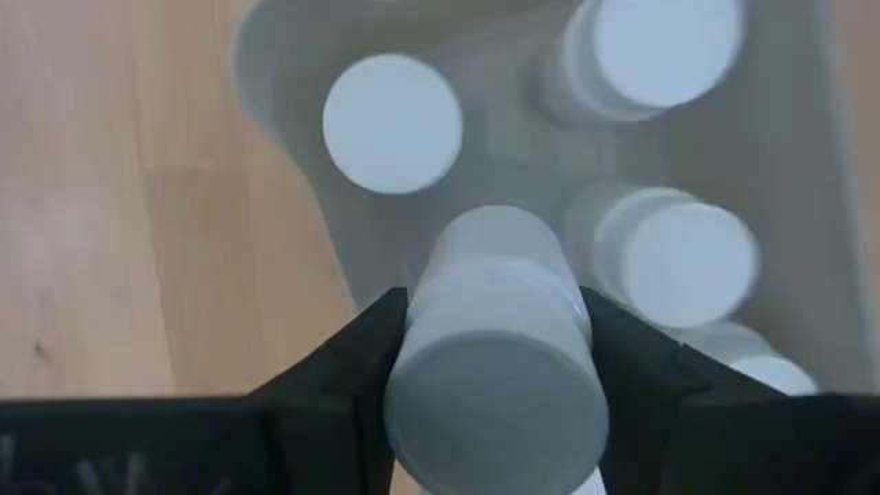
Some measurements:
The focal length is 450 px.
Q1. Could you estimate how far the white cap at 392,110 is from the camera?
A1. Looks like 11.9cm.

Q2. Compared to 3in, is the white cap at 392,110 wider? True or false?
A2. false

